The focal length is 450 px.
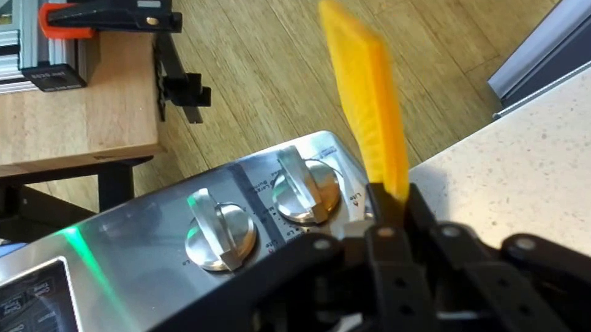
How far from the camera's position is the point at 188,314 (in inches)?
3.73

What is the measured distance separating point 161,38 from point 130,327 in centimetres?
23.7

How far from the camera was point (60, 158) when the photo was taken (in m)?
0.346

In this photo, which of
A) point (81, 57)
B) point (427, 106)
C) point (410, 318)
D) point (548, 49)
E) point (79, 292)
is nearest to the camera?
point (410, 318)

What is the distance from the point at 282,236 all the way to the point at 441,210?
0.131 meters

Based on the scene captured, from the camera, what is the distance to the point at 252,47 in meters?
1.228

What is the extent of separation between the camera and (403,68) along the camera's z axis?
1259mm

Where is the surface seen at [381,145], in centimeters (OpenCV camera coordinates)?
(3.1, -0.7, 16.1)

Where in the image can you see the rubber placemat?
(363, 94)

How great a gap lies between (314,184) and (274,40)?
3.279 ft

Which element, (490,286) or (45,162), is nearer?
(490,286)

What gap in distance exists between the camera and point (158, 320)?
301 millimetres

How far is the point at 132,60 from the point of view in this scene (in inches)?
14.48

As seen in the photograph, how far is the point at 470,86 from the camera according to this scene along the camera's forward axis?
1245 mm

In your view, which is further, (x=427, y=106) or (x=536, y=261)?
(x=427, y=106)

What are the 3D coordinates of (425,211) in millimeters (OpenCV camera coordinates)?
(43, 15, 145)

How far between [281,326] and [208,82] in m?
1.141

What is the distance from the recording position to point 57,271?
12.33 inches
